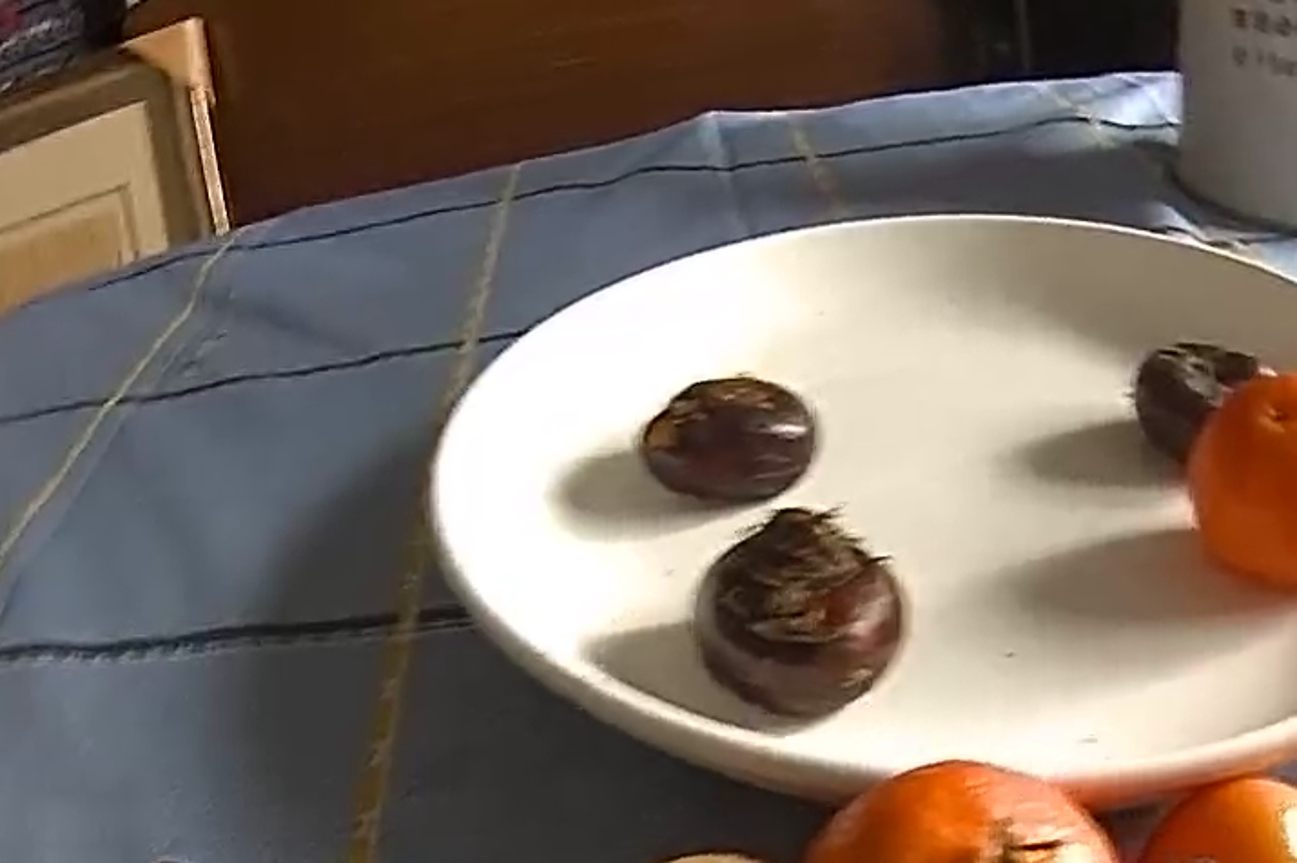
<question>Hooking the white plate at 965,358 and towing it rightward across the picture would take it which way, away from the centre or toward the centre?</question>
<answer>away from the centre</answer>
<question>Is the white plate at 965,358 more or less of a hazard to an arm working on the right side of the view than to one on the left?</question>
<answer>more</answer>
